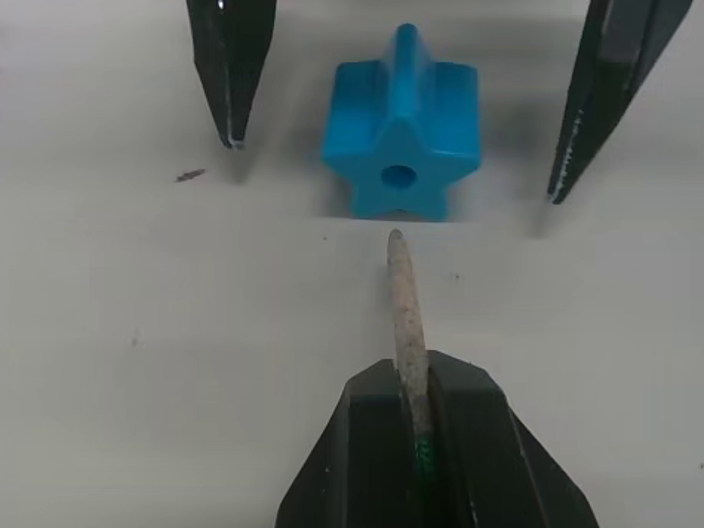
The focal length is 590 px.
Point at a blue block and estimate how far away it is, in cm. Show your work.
Location: (402, 141)
Edge pixels: (326, 117), (479, 126)
Size in pixels = √((479 − 326)² + (126 − 117)²) = 153 px
True size ≈ 3.2 cm
Depth = focal length × true size ÷ size in pixels = 590 × 3.2 ÷ 153 = 12.3 cm
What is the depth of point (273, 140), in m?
0.15
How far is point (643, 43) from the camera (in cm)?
10.7
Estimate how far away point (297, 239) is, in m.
0.13
